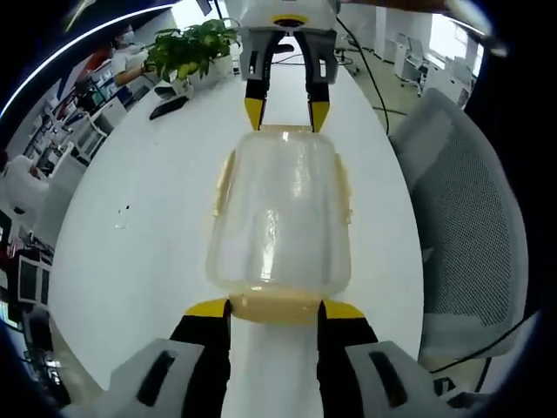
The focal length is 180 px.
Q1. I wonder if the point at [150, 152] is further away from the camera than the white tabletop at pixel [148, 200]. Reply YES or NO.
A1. YES

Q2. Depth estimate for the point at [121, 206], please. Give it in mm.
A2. 336 millimetres

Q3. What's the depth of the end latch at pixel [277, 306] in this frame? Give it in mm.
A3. 108 millimetres

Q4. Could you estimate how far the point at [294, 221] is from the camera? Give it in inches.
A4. 7.8 inches

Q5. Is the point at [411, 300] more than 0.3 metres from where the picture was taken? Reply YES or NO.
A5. NO

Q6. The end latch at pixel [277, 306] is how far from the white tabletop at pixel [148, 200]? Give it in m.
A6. 0.361 metres

